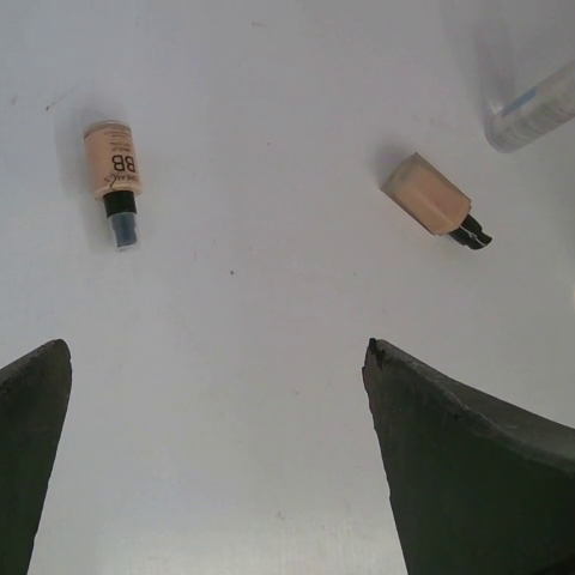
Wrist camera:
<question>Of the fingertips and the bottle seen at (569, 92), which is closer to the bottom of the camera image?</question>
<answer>the fingertips</answer>
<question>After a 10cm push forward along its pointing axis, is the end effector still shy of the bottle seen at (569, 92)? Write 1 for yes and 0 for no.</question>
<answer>1</answer>
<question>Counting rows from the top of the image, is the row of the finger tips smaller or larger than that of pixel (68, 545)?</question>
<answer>smaller</answer>
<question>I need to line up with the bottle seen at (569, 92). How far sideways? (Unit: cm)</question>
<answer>right 27.9</answer>
